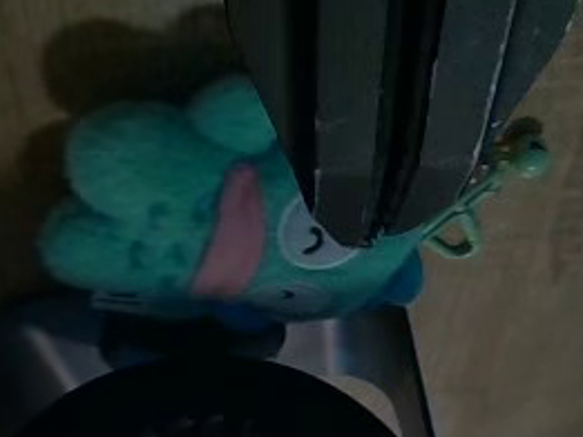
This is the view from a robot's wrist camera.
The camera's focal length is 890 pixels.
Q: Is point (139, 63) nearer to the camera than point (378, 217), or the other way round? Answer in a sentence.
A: Of point (378, 217) and point (139, 63), the one in front from the camera's view is point (378, 217).
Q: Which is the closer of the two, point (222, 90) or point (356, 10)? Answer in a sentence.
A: Between point (356, 10) and point (222, 90), the nearer to the camera turns out to be point (356, 10).
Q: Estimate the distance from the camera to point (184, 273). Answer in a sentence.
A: The depth at point (184, 273) is 0.237 meters.
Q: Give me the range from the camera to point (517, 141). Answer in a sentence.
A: The distance from the camera to point (517, 141) comes out to 0.266 meters.
